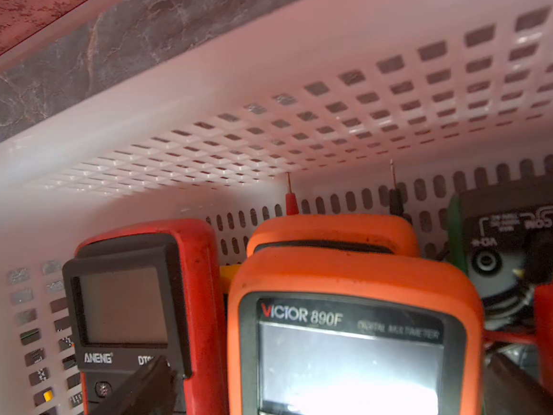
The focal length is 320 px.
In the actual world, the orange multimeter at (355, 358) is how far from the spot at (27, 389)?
21.8 cm.

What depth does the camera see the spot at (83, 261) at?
19.1 cm.

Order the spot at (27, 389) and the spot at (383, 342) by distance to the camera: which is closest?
The spot at (383, 342).

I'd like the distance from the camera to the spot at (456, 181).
15.0 cm.

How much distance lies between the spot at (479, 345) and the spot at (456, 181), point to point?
9.5 cm.

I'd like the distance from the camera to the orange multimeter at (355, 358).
9.0 cm.

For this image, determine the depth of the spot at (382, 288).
8.4 cm.

